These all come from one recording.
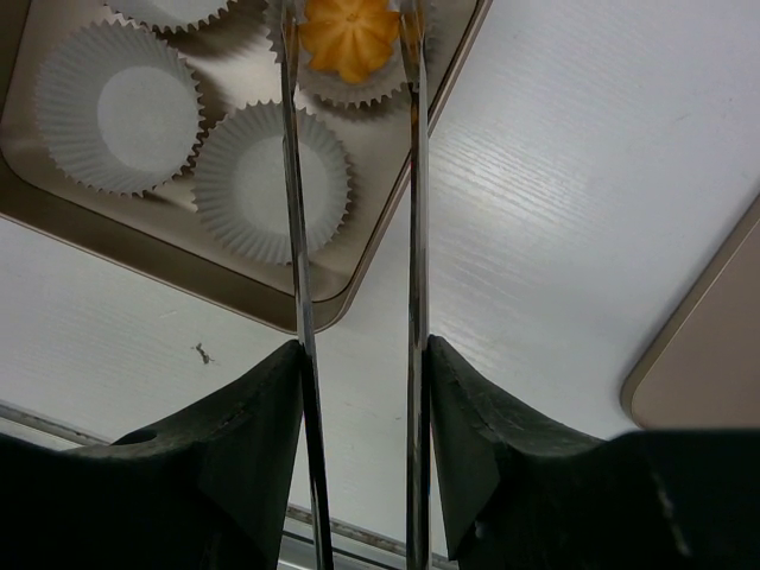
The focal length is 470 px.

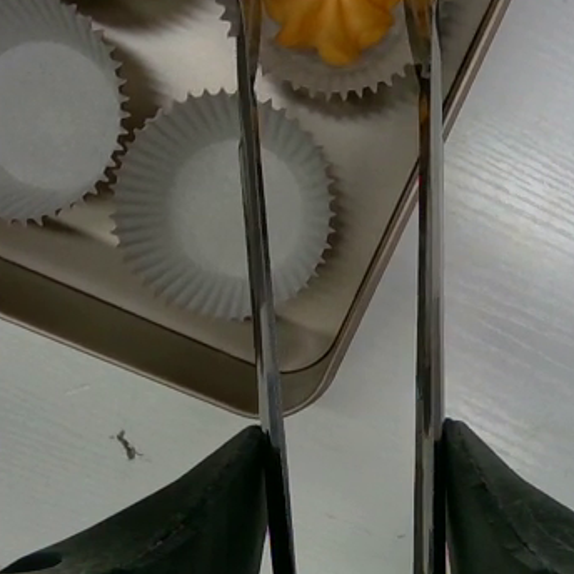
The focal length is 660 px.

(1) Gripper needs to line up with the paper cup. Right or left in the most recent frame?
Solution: left
